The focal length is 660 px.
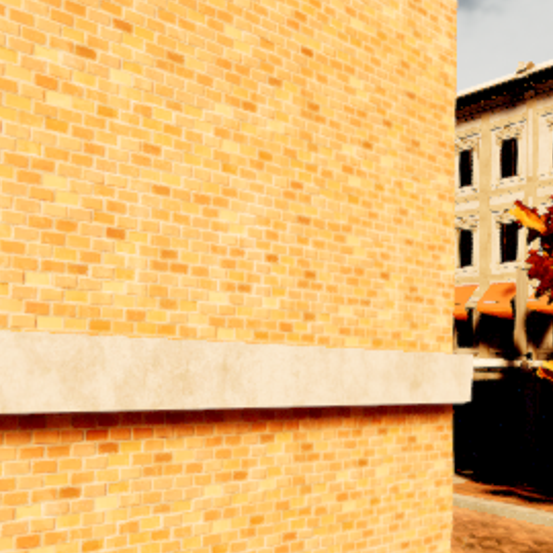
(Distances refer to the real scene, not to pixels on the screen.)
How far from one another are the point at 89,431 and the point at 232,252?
1.42 meters

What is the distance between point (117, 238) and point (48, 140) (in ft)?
2.03

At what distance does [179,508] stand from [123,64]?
2.51m

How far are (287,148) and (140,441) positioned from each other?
2.16 meters

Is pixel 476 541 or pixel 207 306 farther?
pixel 476 541

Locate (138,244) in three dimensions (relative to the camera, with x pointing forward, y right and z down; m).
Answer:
(3.59, -0.78, -0.17)

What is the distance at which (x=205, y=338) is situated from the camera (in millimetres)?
3863

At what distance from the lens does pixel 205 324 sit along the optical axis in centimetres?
387

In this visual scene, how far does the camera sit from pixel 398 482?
5.02 m

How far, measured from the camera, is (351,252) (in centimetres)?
484

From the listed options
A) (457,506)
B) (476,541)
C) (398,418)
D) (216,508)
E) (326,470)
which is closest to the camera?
(216,508)

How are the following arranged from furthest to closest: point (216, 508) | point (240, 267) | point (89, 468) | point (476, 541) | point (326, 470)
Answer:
point (476, 541)
point (326, 470)
point (240, 267)
point (216, 508)
point (89, 468)

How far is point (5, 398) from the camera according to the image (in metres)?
2.87

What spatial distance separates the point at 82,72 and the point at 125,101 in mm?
281

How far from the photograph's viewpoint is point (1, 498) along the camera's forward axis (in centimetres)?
291

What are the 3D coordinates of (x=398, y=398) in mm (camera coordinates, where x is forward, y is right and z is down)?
(4921, 855, 911)

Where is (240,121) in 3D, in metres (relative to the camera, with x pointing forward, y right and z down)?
(4.20, -0.25, -0.95)

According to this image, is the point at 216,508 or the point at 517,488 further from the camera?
the point at 517,488

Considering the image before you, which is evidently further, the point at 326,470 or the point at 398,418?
the point at 398,418

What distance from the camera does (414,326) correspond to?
5.30 m

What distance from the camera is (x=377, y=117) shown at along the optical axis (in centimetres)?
517

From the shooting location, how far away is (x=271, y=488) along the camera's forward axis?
4.13 meters

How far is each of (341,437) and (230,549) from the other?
46.1 inches
